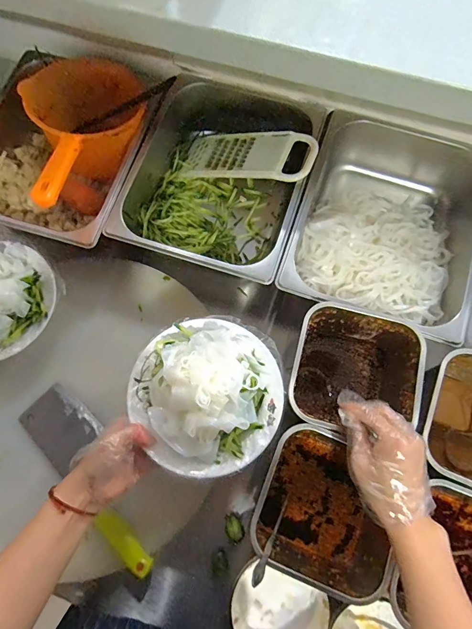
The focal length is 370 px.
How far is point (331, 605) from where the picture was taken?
436 mm

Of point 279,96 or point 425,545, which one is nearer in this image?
point 425,545

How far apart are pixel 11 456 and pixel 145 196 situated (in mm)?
455

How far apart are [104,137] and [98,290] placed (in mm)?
238

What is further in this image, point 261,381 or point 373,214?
point 373,214

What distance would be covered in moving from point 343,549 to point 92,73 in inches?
33.16

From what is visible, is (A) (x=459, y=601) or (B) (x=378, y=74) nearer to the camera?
(A) (x=459, y=601)

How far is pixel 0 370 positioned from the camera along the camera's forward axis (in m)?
0.57

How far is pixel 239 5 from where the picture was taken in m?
0.46

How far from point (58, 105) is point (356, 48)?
0.49 metres

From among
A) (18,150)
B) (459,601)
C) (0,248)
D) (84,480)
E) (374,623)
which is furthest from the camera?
(18,150)

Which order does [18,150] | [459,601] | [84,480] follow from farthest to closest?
1. [18,150]
2. [84,480]
3. [459,601]

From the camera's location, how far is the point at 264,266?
519 mm

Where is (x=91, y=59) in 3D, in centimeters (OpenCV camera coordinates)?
(-24.7, -43.6, 62.8)

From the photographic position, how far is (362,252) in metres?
0.55

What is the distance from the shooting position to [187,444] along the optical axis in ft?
1.40

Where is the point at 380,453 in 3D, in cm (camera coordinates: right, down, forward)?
(14.2, 13.6, 36.0)

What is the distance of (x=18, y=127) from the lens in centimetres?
63.6

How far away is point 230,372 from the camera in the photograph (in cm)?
41.7

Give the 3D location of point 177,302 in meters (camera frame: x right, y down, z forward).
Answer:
(-0.099, -0.020, 0.613)

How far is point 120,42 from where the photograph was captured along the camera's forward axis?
615 mm

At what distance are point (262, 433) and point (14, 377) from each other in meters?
0.40
